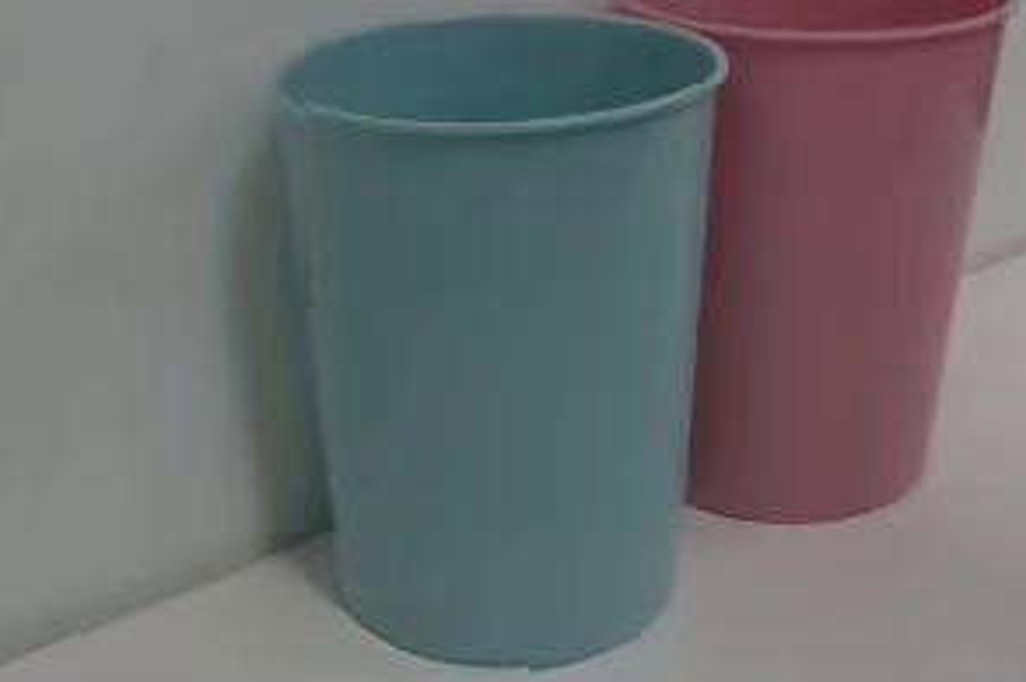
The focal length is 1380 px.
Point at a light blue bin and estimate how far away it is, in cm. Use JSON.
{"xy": [502, 334], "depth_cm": 48.3}
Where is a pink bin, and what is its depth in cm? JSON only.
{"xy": [817, 236], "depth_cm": 56.8}
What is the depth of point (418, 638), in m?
0.57
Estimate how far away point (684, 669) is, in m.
0.56
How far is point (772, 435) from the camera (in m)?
0.62
